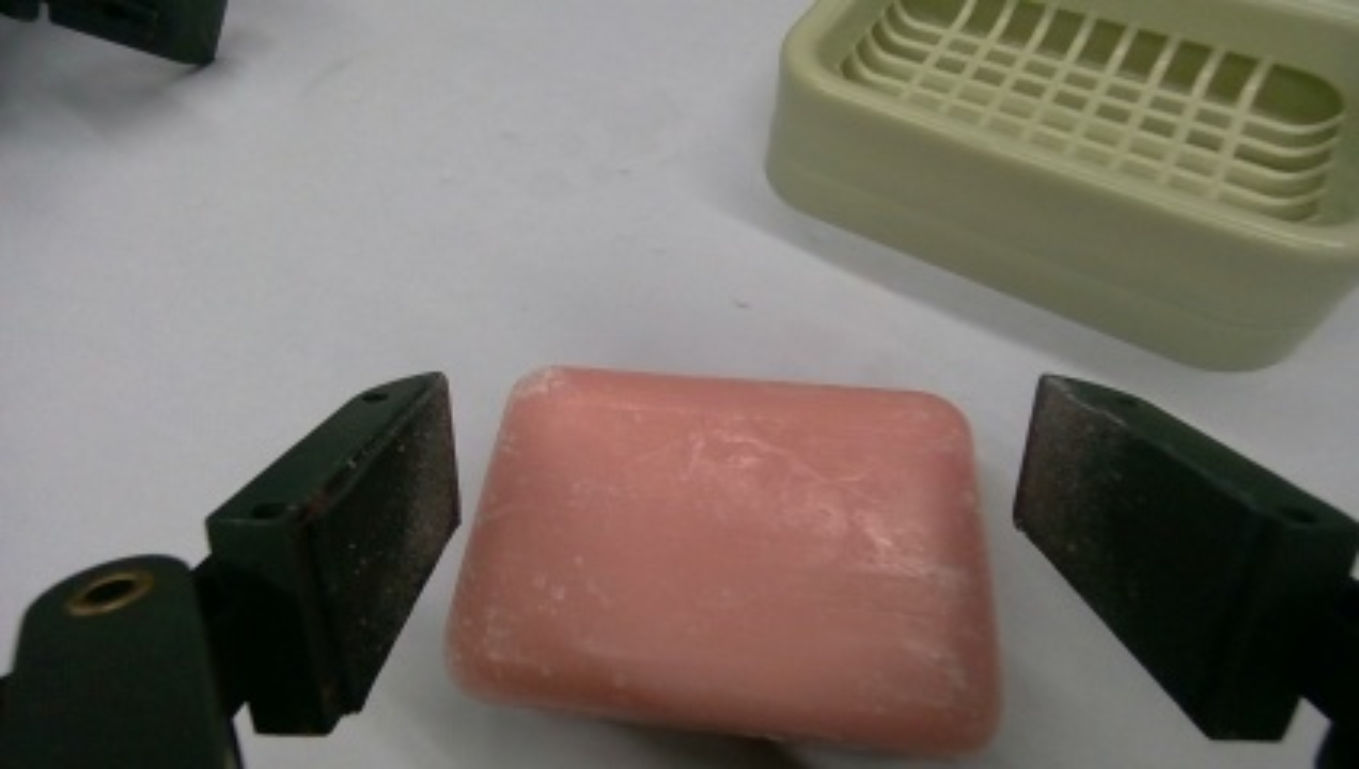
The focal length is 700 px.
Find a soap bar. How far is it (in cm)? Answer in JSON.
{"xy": [722, 581], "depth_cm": 9.7}
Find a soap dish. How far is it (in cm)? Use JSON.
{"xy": [1056, 104], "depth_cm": 16.3}
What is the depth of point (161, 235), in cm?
18.1
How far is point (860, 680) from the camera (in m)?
0.090
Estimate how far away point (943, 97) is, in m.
0.166
